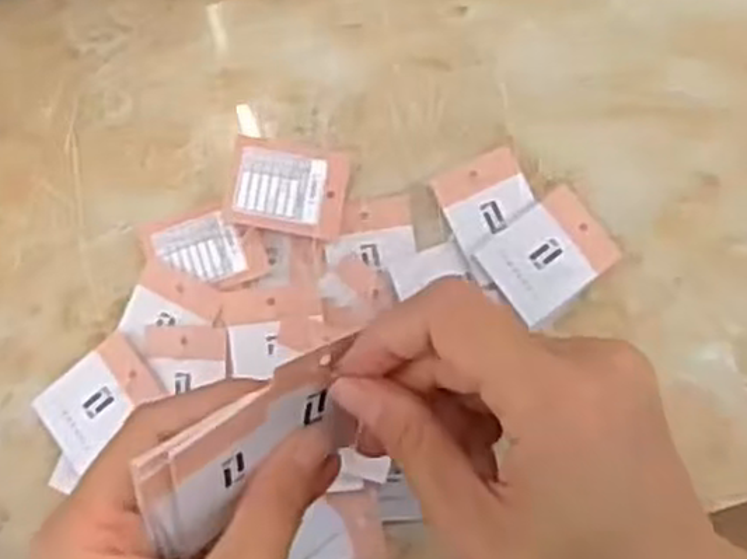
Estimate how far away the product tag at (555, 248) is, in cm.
41.4
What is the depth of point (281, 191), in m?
0.415
